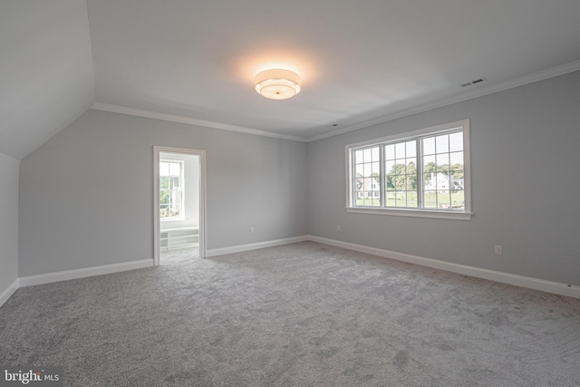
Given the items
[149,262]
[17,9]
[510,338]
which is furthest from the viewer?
[149,262]

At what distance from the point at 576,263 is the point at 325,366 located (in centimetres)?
325

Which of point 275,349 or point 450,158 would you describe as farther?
point 450,158

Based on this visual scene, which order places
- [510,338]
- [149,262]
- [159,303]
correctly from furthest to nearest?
[149,262] > [159,303] > [510,338]

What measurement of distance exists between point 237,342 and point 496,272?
11.6ft

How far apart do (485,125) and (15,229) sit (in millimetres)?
6411

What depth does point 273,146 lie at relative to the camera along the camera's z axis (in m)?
6.05

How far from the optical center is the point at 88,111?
394cm

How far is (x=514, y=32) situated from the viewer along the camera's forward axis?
2.34 metres

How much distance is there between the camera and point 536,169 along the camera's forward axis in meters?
3.22

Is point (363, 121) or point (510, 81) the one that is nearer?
point (510, 81)

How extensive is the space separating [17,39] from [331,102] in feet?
11.3

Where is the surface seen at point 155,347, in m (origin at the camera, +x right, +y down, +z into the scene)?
(-1.07, 1.22, 2.07)

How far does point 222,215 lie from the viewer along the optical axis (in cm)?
525

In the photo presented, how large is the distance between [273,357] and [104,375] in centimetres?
113

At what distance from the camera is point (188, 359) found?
193cm

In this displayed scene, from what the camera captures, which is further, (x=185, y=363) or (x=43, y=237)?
(x=43, y=237)

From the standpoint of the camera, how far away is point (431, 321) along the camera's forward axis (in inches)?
97.3

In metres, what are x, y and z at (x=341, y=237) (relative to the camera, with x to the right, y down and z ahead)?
(1.14, 0.97, 5.81)

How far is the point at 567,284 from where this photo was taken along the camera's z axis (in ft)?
9.87

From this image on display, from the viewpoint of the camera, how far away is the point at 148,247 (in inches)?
173

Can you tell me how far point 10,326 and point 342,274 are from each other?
367 cm

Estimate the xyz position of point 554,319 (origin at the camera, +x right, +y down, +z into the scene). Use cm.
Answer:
(249, 119, 246)
